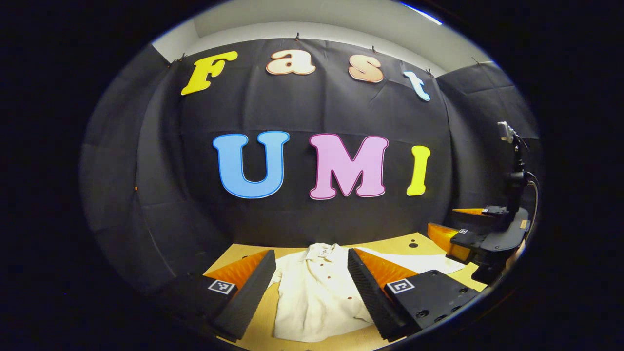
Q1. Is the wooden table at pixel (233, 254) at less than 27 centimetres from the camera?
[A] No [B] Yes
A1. A

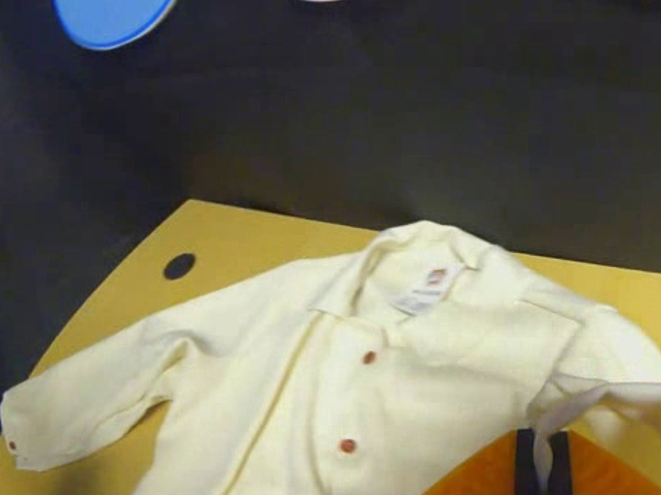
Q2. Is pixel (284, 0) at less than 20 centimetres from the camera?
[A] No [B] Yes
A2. A

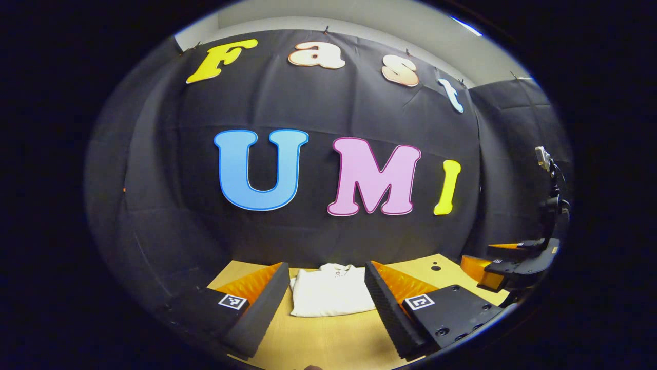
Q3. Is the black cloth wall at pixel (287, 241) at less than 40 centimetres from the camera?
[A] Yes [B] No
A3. B

